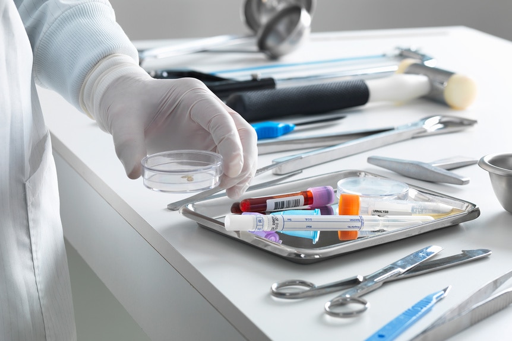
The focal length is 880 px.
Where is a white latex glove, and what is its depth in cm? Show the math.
Location: (167, 120)
Endpoints: (84, 82), (256, 159)
Size in pixels = sqrt((256 - 84)^2 + (159 - 82)^2) = 188 px
Real size: about 14.2 cm
Distance from the camera = focal length * real size / size in pixels = 880 * 14.2 / 188 = 66.5 cm
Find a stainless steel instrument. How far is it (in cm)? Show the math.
Location: (372, 142)
Endpoints: (272, 167), (475, 121)
Size in pixels = sqrt((475 - 272)^2 + (167 - 121)^2) = 208 px
Real size: about 19.3 cm
Distance from the camera = focal length * real size / size in pixels = 880 * 19.3 / 208 = 81.7 cm
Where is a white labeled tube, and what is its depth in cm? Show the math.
Location: (320, 223)
Endpoints: (224, 223), (432, 219)
Size in pixels = sqrt((432 - 224)^2 + (223 - 219)^2) = 208 px
Real size: about 14.5 cm
Distance from the camera = focal length * real size / size in pixels = 880 * 14.5 / 208 = 61.3 cm
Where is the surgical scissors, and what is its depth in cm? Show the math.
Location: (368, 282)
Endpoints: (272, 295), (489, 254)
Size in pixels = sqrt((489 - 272)^2 + (295 - 254)^2) = 221 px
Real size: about 14.1 cm
Distance from the camera = focal length * real size / size in pixels = 880 * 14.1 / 221 = 56.1 cm
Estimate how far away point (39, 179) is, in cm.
68.5
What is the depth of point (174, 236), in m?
0.632
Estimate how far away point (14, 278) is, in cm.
66.7
